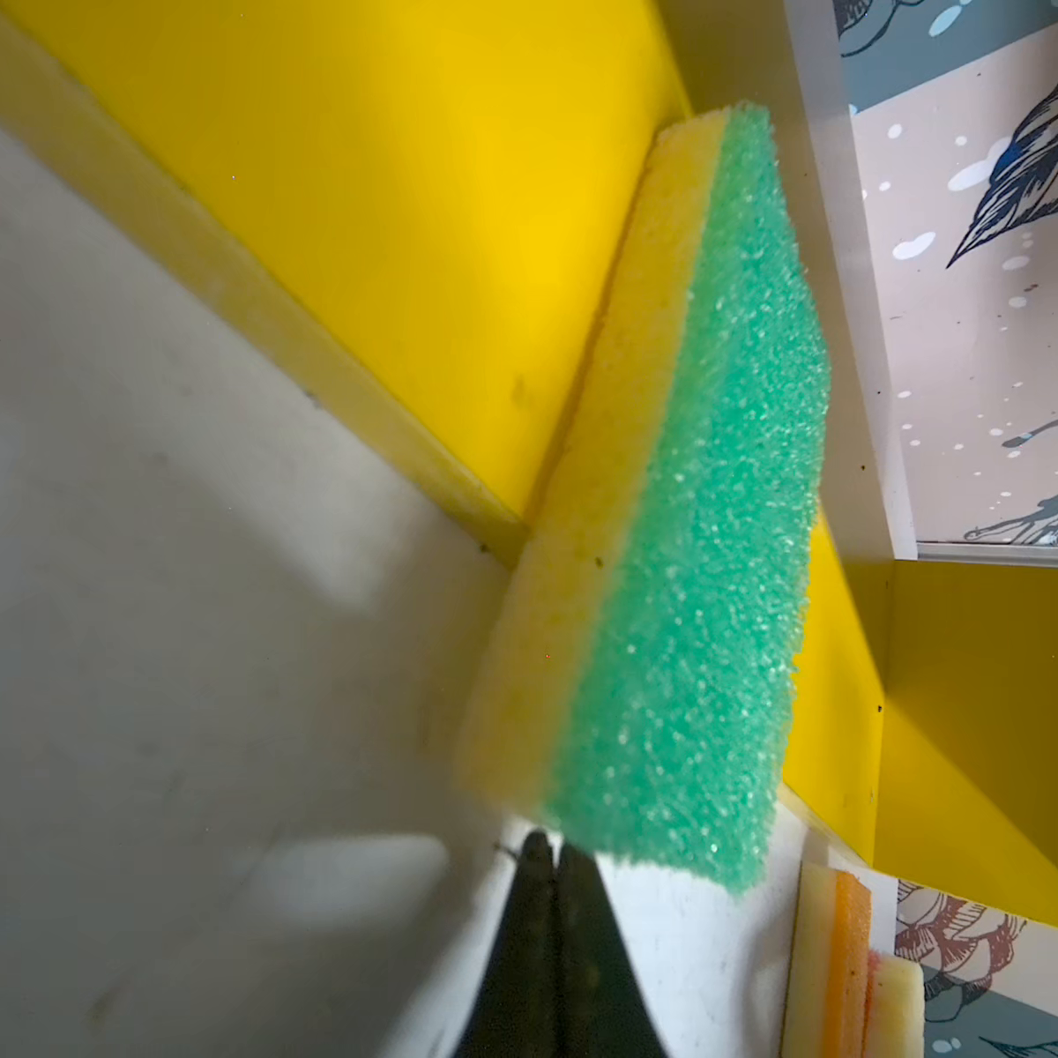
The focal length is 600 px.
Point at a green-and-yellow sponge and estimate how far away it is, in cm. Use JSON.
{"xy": [630, 707], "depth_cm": 7.3}
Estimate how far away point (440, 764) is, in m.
0.089
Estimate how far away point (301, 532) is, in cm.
7.1
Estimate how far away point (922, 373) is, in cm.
55.6
